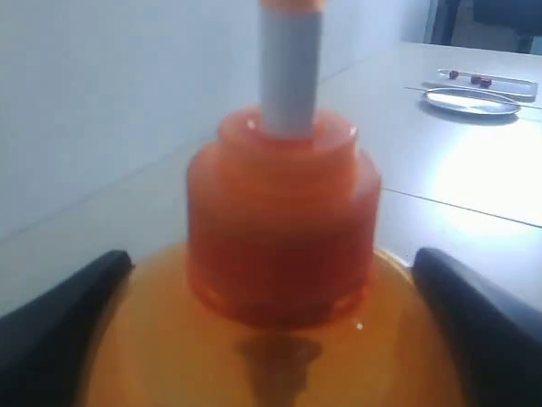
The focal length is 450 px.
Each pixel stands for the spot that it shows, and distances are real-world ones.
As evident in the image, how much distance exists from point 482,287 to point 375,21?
1.328m

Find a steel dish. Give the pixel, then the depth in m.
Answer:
(470, 102), 0.949 m

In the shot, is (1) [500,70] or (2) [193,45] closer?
(2) [193,45]

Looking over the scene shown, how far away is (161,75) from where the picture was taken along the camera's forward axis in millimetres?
606

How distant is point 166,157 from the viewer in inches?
25.93

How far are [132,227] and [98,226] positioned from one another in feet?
0.120

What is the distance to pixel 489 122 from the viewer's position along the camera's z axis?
2.819 feet

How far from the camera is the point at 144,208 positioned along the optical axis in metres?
0.531

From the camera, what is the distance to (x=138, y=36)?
1.807 feet

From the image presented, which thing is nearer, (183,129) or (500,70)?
(183,129)

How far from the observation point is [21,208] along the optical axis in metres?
0.481

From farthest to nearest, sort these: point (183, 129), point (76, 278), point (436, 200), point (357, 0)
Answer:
point (357, 0) → point (183, 129) → point (436, 200) → point (76, 278)

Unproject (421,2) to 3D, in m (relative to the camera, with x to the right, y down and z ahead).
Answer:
(0.549, -0.736, 1.625)

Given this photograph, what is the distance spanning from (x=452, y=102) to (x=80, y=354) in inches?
38.66

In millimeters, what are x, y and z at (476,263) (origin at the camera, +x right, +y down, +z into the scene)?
(208, 60, 465)

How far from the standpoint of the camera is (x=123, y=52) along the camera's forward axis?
1.766ft

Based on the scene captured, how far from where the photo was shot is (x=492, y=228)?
525 mm
